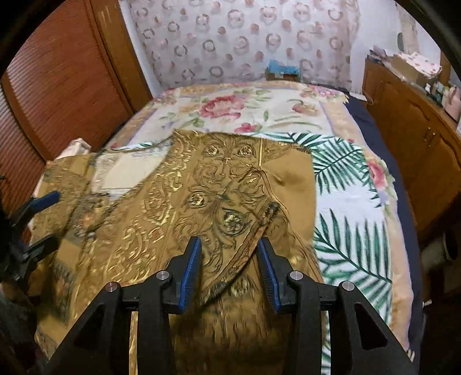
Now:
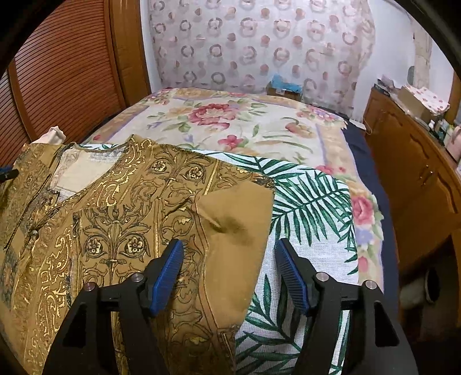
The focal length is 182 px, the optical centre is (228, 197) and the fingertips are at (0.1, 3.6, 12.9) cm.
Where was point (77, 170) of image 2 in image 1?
[122, 170]
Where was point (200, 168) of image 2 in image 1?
[249, 146]
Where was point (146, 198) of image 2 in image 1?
[211, 176]
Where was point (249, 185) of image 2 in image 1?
[294, 152]
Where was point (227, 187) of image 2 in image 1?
[277, 157]
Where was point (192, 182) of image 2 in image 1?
[245, 158]
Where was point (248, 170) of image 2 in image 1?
[287, 143]
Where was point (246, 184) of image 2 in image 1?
[292, 151]
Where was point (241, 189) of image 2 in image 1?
[290, 155]
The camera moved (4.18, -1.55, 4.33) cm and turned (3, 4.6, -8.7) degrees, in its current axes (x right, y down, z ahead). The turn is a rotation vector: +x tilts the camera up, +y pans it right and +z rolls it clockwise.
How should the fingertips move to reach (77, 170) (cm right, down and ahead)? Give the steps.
Same point in image 1: (122, 170)
Lens distortion: too large to triangulate
Depth by eye ≈ 17.6 cm
Right of the camera ≈ -20.1 cm
Down from the camera ≈ -3.6 cm
Offset = (right, down, depth) - fingertips = (-20.1, -3.6, 17.6) - (0.1, 3.6, 12.9) = (-20.2, -7.2, 4.7) cm
If I closed now, would that point be between the fingertips? no
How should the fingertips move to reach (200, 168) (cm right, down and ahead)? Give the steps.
Same point in image 1: (249, 146)
Lens distortion: small
Without the rotation = (249, 146) rotated by (-3, -4.6, 8.7) degrees = (241, 159)
Disparity in x = 241 - 200 = 41 px
Pixels from centre = 241 - 228 = 13 px
Depth = (focal length * move right - pixels from centre * move ahead) / disparity = (182 * 4.18 - 13 * 4.33) / 41 = (760.76 - 56.29) / 41 = 704.47 / 41 = 17.2 cm
Right of the camera = (x - centre x) * depth / focal length = (200 - 228) * 17.2 / 182 = -2.6 cm
Down from the camera = (y - centre y) * depth / focal length = (168 - 197) * 17.2 / 182 = -2.7 cm
Offset = (right, down, depth) - fingertips = (-2.6, -2.7, 17.2) - (0.1, 3.6, 12.9) = (-2.7, -6.3, 4.3) cm
If I closed now, would that point be between the fingertips? no
